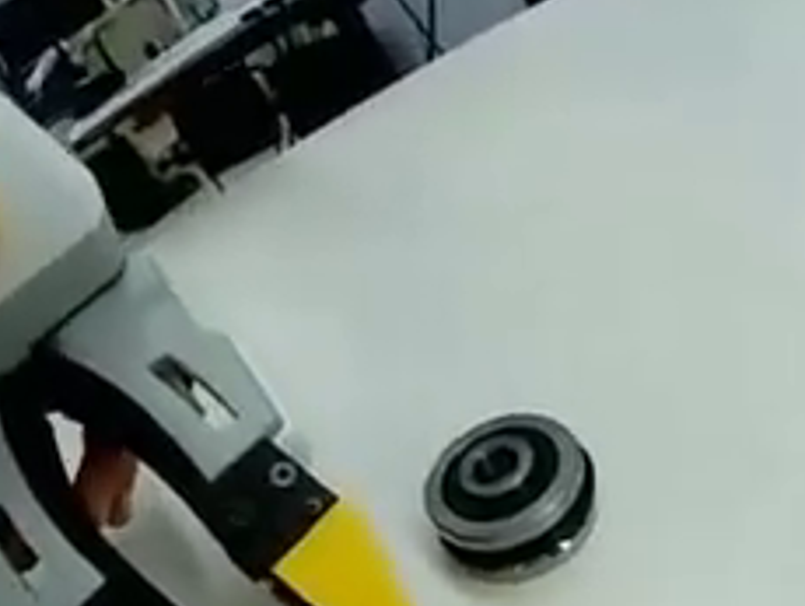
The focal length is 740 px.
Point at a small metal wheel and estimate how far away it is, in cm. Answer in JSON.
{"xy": [512, 481], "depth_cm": 17.5}
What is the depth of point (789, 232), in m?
0.23
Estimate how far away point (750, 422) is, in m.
0.18
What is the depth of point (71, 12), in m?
2.97
